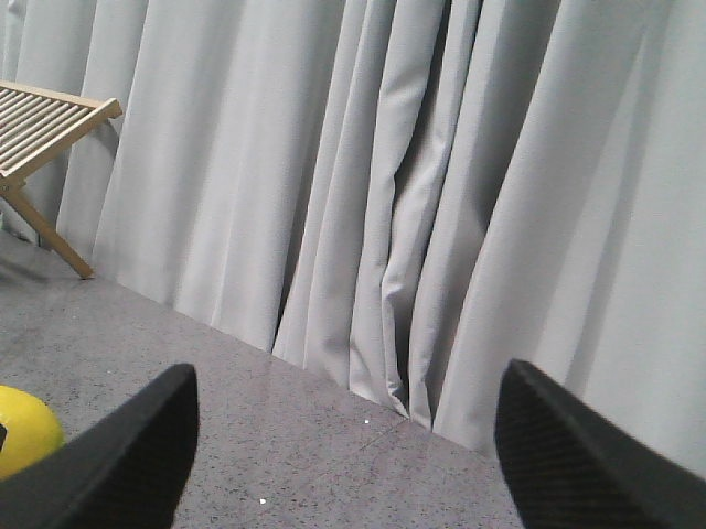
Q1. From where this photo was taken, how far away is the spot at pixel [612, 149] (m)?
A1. 0.526 metres.

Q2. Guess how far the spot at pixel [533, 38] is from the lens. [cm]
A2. 54.1 centimetres.

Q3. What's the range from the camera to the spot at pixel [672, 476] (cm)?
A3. 7.3 centimetres.

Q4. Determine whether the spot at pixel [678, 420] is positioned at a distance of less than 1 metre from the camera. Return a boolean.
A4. True

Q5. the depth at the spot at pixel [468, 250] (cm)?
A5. 55.8 centimetres.

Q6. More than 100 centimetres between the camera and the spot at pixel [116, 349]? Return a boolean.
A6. False

